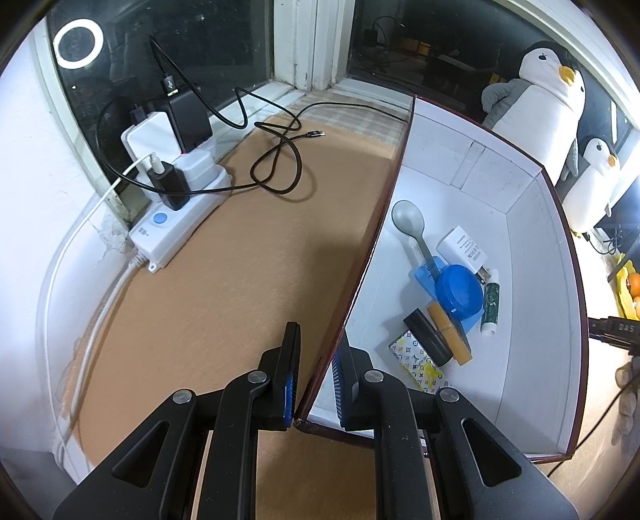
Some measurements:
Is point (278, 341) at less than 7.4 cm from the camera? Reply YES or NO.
NO
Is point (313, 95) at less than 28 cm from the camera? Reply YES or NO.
NO
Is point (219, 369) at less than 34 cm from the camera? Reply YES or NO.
YES
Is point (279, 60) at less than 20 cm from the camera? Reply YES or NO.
NO
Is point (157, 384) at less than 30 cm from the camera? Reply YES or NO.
YES
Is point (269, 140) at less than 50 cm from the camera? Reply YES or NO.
YES
